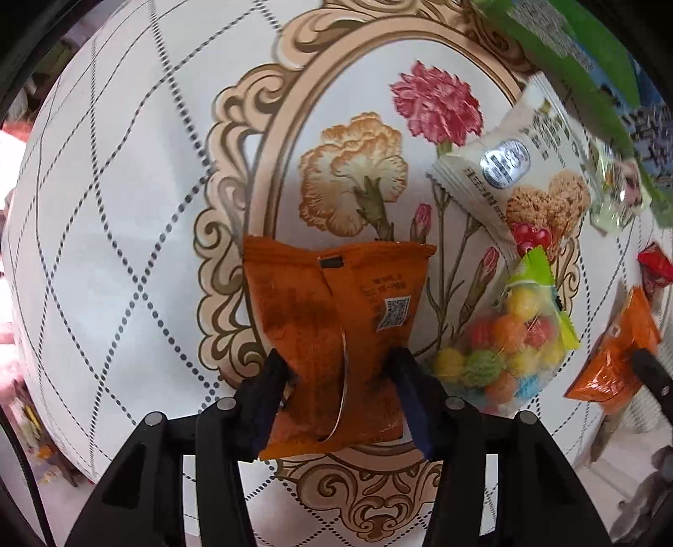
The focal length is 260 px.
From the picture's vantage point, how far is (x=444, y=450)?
5.7 centimetres

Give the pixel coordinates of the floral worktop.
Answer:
[126,211]

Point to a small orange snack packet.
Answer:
(337, 333)

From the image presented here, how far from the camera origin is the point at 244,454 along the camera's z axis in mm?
57
